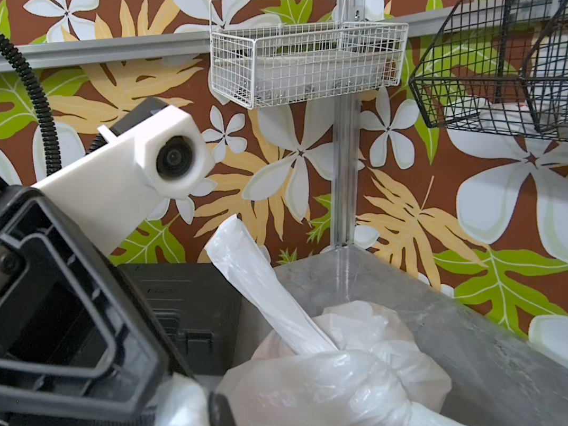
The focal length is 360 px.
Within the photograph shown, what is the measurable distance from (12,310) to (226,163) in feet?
1.926

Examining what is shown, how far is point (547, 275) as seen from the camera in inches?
21.84

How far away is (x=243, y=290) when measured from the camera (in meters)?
0.317

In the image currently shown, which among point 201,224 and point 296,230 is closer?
point 201,224

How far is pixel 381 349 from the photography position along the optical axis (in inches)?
11.30

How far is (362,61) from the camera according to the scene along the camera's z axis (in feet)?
1.855

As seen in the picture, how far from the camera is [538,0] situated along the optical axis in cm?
46.4

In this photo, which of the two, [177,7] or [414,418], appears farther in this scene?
[177,7]

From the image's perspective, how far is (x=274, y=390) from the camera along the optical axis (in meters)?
0.273

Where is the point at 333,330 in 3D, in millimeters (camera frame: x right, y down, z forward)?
(40, 96, 333)

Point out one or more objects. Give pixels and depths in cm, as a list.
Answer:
- knot (374, 362): 27.4 cm

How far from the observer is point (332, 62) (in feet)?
1.763

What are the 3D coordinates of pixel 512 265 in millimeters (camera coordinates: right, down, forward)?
(309, 69, 588)

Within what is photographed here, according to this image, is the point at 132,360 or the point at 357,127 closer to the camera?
the point at 132,360

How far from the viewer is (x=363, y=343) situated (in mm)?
302

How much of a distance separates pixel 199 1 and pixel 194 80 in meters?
0.112

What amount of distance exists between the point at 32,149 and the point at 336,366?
50.7 centimetres

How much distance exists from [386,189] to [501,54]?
0.949 ft
